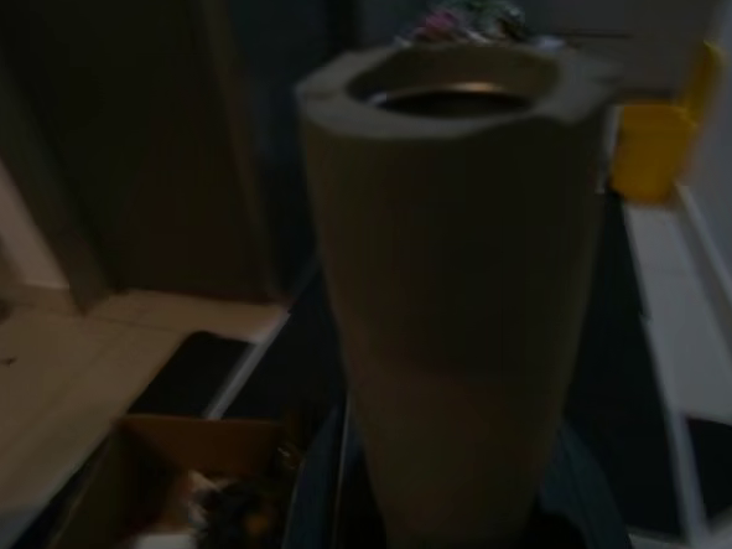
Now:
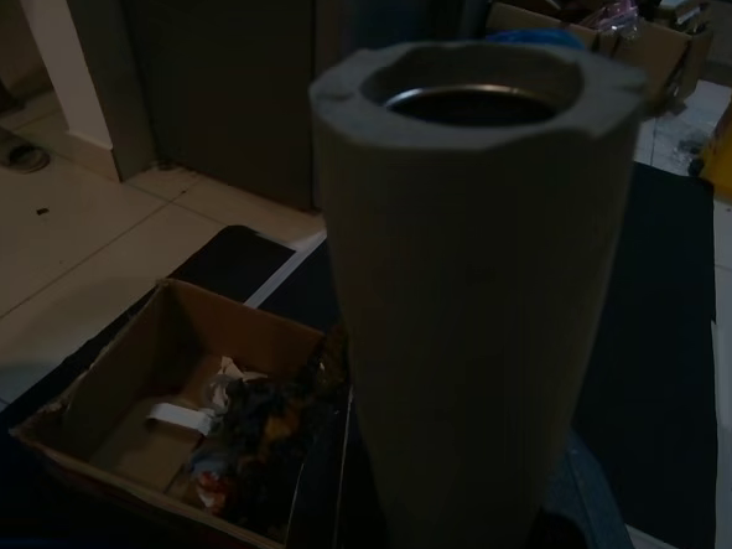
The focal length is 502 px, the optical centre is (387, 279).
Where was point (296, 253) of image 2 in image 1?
[256, 346]
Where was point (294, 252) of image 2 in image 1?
[254, 345]
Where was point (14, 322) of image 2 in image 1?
out of view
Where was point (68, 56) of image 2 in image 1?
[13, 216]
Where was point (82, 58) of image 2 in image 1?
[26, 216]
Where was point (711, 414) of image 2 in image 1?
[661, 406]
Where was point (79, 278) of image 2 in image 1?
[54, 418]
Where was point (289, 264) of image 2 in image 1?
[252, 358]
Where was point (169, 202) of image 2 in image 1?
[130, 325]
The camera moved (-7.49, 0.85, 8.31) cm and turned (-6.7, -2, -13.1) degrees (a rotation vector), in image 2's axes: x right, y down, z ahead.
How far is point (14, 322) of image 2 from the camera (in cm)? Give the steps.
Match in image 1: out of view, so can't triangulate
Estimated depth ≈ 90.2 cm
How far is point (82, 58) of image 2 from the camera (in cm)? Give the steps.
Match in image 1: (26, 216)
Lens distortion: small
Without the rotation = (26, 216) rotated by (6.7, 2, 13.1) degrees = (71, 78)
Disparity in y = 78 − 58 = 20 px
Pixels from centre = 78 − 279 = -201 px
Depth = (focal length × move down − pixels from centre × move ahead) / disparity = (502 × 0.85 − (-201) × 8.31) / 20 = (426.7 − (-1670.31)) / 20 = 2097.01 / 20 = 104.9 cm
